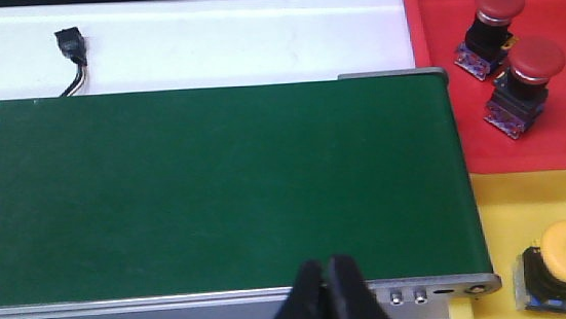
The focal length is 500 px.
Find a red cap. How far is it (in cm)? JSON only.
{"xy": [537, 59], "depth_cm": 35.3}
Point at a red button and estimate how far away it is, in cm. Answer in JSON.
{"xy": [501, 1], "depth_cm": 38.7}
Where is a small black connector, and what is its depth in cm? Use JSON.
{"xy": [70, 38], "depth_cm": 46.5}
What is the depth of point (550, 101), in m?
0.429
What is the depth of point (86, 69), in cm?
46.2
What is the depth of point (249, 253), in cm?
29.4
